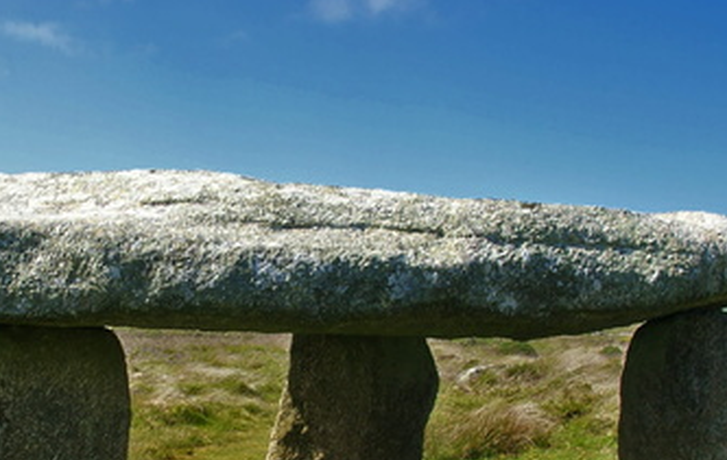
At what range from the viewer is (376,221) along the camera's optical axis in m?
4.69

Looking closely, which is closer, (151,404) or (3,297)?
(3,297)

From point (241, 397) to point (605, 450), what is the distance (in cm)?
921

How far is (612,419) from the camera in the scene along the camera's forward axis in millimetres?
14928

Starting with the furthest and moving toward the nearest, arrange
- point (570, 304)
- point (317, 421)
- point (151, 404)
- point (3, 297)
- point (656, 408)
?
point (151, 404), point (317, 421), point (656, 408), point (570, 304), point (3, 297)

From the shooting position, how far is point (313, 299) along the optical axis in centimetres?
441

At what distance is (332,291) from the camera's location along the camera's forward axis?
4441mm

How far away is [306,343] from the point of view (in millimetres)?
8021

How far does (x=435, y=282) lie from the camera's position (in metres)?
4.63

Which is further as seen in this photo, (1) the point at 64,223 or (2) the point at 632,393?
(2) the point at 632,393

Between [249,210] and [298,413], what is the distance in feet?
12.4

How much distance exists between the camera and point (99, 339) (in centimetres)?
514

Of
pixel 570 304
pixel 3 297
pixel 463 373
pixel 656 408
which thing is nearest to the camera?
pixel 3 297

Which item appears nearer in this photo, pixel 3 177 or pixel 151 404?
pixel 3 177

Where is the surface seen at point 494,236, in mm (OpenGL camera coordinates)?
(583, -37, -4866)

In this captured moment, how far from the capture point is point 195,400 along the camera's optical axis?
63.9ft

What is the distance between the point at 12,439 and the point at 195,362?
24.4 meters

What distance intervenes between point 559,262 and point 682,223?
2.82ft

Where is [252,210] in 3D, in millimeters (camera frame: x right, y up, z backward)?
(-486, 85, -4519)

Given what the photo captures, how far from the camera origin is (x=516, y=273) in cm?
484

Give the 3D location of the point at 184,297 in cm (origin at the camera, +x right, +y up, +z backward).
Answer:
(-74, -28, -424)

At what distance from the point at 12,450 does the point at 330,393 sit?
3396 mm

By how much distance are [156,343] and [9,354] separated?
115 ft
